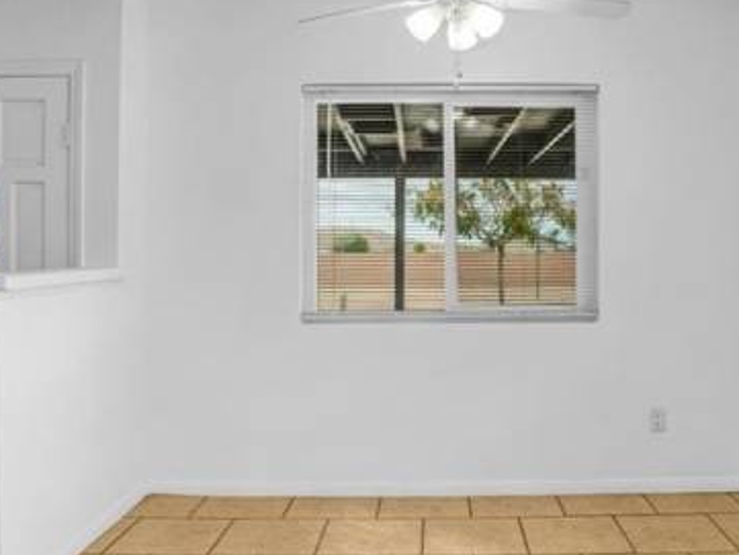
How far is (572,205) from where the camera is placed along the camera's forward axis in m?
3.88

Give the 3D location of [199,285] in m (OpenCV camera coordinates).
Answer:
(-0.82, 0.04, 3.90)

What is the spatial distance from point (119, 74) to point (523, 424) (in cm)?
255

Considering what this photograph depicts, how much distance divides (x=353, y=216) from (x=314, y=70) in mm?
747

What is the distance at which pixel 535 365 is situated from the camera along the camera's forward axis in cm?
380

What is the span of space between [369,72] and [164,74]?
100 centimetres

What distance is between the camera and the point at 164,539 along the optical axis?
3.39 meters

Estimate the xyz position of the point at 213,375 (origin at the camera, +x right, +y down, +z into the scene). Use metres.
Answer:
(-0.75, 0.48, 3.91)

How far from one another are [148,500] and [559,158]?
265cm

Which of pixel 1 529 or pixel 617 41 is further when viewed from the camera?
pixel 617 41

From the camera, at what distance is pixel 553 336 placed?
380cm

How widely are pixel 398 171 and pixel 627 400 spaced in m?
1.64

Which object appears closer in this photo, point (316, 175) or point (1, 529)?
point (1, 529)

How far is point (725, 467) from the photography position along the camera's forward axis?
375 centimetres

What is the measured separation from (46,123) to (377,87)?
1.56 meters

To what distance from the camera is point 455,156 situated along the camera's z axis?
393 cm

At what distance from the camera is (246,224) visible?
387cm

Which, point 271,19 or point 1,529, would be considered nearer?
point 1,529

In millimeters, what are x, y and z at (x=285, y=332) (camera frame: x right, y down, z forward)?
(-402, 270, 3884)

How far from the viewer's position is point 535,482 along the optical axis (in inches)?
150

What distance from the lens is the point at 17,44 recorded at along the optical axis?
374 cm
